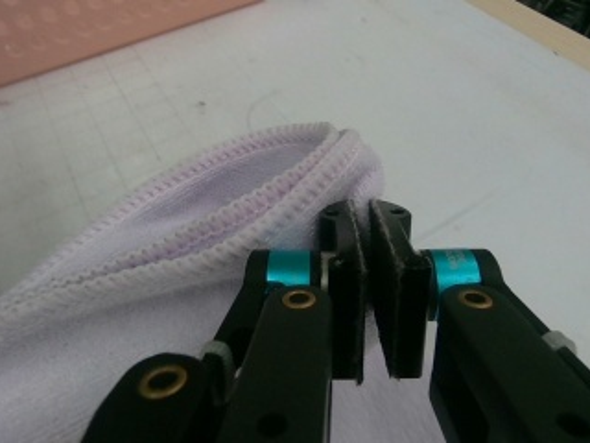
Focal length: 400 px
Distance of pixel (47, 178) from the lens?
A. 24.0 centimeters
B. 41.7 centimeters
A
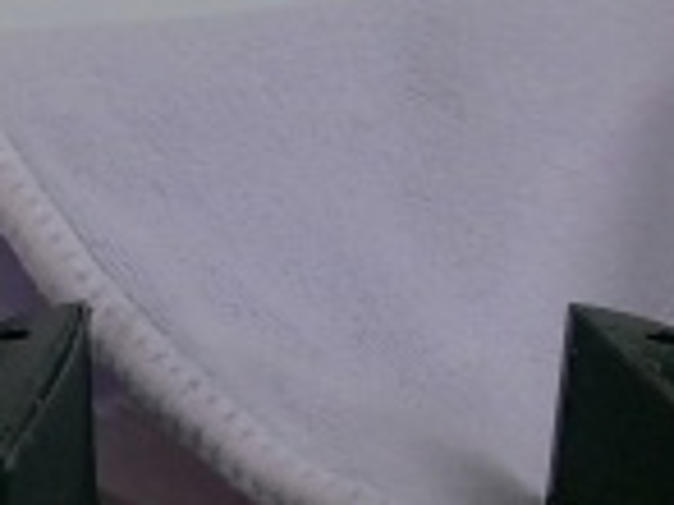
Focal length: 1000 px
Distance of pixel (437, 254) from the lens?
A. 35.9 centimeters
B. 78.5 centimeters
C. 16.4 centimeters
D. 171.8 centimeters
C
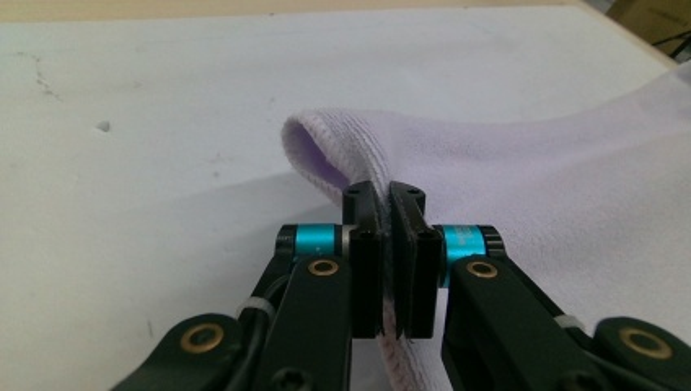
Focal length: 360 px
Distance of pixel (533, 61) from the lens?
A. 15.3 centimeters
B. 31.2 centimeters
B
